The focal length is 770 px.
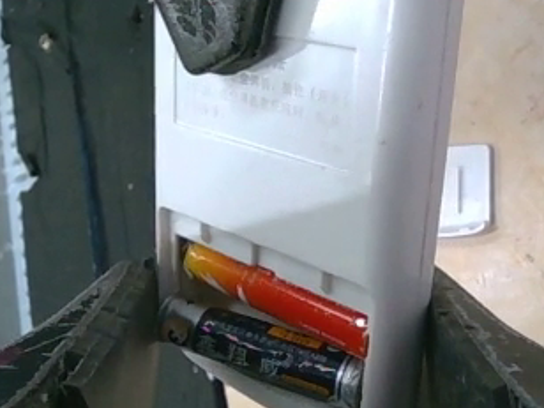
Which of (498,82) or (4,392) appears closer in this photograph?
(4,392)

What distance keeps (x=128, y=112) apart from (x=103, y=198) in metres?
0.047

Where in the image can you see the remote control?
[347,83]

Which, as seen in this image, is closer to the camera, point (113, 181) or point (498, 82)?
point (498, 82)

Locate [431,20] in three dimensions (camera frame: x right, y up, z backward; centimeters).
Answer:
(2.1, 2.4, -9.9)

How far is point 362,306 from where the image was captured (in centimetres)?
11.6

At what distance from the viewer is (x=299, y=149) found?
114 mm

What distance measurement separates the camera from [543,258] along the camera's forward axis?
27.5 cm

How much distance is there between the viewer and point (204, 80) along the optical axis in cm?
12.3

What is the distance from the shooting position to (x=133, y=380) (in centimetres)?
12.6

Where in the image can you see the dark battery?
[267,354]

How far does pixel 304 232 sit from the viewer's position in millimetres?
118

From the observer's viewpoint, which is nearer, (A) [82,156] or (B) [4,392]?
(B) [4,392]

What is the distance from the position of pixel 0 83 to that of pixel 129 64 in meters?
0.107

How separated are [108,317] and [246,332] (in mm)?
29

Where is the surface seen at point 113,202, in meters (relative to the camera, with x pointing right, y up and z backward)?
(-0.080, 0.001, -0.396)

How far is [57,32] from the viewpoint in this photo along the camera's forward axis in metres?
0.431

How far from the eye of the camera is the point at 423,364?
0.414 feet

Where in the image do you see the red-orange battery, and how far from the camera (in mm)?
[302, 308], 125 mm
